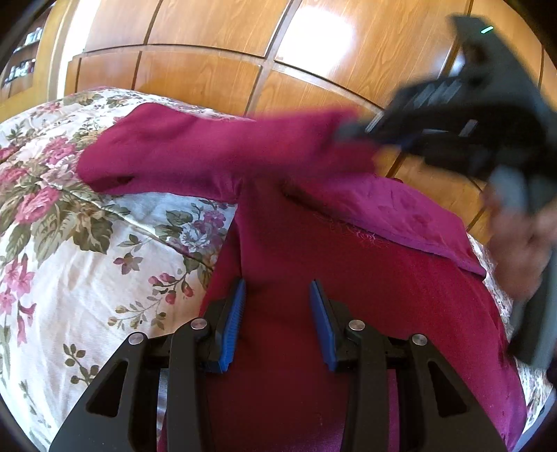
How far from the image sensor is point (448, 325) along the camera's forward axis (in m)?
0.141

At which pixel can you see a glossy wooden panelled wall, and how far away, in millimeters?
[226, 63], 383 millimeters

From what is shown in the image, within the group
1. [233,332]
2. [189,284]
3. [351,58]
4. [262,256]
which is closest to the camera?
[233,332]

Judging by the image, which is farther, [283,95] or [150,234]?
[283,95]

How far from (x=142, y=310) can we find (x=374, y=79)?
0.549 meters

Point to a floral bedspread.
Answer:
(70, 250)

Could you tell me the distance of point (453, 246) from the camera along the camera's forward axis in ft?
0.810

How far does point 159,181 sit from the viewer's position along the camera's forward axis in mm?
138

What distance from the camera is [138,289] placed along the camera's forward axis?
0.088m

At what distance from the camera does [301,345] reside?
9.9cm

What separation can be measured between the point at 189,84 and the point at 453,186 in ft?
2.541

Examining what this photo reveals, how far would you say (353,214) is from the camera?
204 mm

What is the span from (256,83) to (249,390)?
1.758ft

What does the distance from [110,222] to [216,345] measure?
0.107 metres

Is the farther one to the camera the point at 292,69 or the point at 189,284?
the point at 292,69

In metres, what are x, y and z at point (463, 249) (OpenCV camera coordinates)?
(0.308, 0.029, 0.260)

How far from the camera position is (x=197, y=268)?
0.114 m

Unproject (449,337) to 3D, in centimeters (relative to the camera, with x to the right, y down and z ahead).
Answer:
(15.5, 9.5, 13.1)

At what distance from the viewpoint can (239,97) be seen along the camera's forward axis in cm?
43.6
